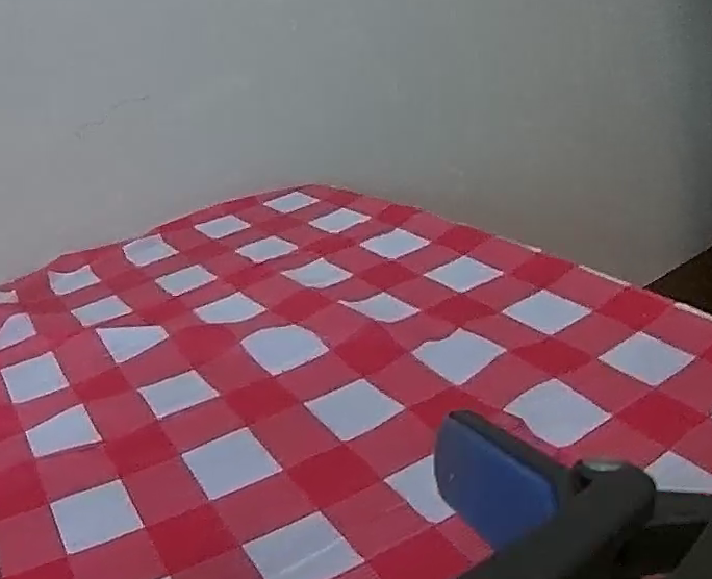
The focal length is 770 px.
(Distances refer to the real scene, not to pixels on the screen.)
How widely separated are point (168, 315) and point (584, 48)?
53.4cm

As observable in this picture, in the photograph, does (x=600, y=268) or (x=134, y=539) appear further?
(x=600, y=268)

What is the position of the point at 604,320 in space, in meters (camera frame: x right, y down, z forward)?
(0.115, 0.015, 0.343)

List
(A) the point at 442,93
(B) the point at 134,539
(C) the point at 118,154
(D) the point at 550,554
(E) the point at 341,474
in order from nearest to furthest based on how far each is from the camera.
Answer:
(D) the point at 550,554 < (B) the point at 134,539 < (E) the point at 341,474 < (C) the point at 118,154 < (A) the point at 442,93

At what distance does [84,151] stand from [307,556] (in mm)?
367

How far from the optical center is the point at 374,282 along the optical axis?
41.4 centimetres

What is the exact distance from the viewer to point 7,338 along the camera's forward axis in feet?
1.320

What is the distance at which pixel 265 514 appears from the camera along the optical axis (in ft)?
0.859

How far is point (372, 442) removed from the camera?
0.293m

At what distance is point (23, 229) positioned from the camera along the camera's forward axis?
50.0cm

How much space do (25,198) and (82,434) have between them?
0.243 metres

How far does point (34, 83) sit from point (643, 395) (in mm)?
420

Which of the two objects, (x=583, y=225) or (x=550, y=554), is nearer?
(x=550, y=554)

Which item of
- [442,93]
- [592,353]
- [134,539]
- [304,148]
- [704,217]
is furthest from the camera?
[704,217]

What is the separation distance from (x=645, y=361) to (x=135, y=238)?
0.364 meters

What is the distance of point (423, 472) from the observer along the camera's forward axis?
0.891ft

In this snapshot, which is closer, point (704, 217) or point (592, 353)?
point (592, 353)

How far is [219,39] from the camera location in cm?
53.9

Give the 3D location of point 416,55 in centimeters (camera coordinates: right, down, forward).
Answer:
(5.6, -19.4, 63.3)

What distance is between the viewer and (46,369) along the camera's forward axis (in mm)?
372

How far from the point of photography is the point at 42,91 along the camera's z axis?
0.481 meters

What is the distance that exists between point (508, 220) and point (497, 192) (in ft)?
0.109

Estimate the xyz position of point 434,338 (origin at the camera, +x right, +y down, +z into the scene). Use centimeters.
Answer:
(3.6, 2.2, 35.2)
